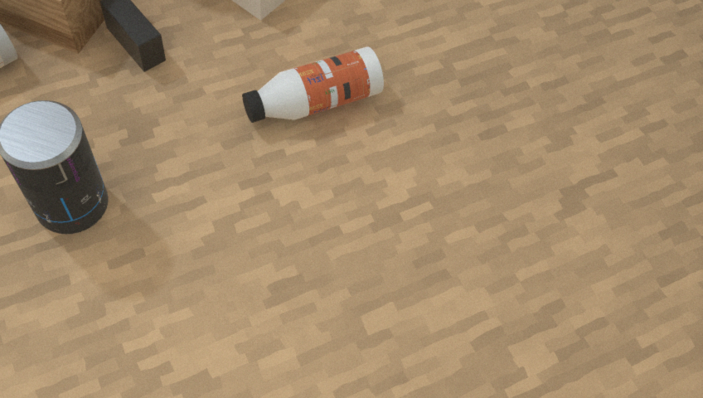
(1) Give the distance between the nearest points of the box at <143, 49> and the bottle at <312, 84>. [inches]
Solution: 4
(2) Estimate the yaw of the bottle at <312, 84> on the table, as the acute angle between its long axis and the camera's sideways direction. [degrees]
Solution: 24
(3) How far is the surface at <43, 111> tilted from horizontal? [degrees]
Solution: 0
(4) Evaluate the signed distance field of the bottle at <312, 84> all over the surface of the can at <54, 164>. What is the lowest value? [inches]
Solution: 6
